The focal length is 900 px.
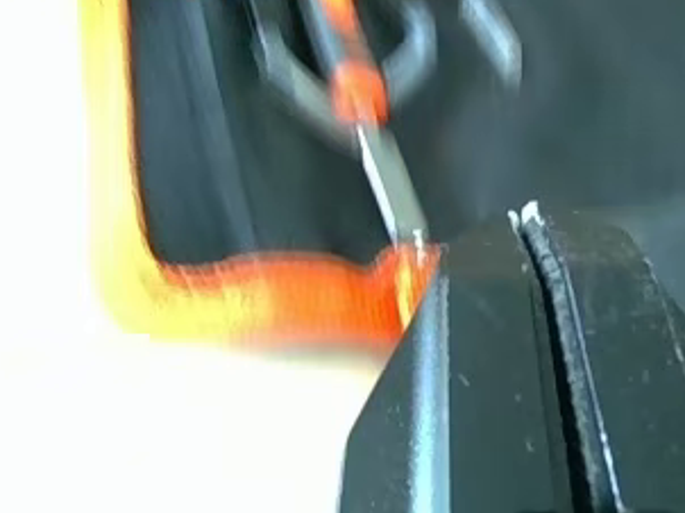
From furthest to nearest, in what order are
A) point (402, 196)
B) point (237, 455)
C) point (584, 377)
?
point (402, 196), point (237, 455), point (584, 377)

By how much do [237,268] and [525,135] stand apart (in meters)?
0.069

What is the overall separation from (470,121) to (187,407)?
0.269 feet

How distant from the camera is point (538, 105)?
18.0cm

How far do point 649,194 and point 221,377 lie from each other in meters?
0.086

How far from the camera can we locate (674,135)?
175 mm

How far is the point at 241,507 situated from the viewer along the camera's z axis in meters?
0.119

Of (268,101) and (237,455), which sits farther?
(268,101)

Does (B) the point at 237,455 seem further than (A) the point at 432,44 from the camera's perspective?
No

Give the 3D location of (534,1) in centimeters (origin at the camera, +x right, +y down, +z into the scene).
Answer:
(4.6, -6.1, 20.6)

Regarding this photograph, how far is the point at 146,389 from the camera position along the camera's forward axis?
0.427 ft

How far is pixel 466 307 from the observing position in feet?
0.242

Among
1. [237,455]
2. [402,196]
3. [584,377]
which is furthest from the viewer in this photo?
[402,196]

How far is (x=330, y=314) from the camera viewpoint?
13.2cm

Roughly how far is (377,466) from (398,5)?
15.5 centimetres

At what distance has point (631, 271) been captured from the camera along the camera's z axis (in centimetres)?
7.4

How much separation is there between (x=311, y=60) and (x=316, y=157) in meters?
0.030

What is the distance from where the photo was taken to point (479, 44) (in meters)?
0.194

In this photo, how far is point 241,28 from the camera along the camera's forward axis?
0.185 metres

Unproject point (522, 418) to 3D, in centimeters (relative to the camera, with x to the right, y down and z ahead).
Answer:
(1.3, 1.1, 6.3)

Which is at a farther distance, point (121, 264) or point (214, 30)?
point (214, 30)

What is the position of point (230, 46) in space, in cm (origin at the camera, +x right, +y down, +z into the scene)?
(-2.2, -4.2, 17.9)

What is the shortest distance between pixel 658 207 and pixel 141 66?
0.100m
